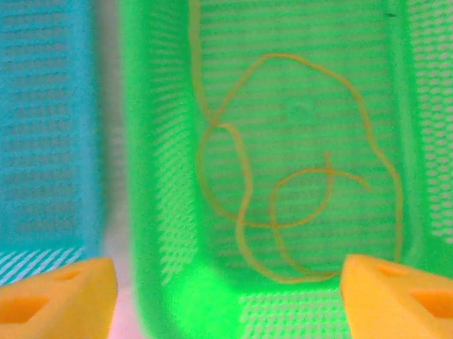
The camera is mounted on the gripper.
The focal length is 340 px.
To fix the centring error on the teal basket at (26,193), should the camera be rotated left or right?
Left.

Pushing the green basket at (397,15) leftward: does that bring it nearer the image centre?
Yes.

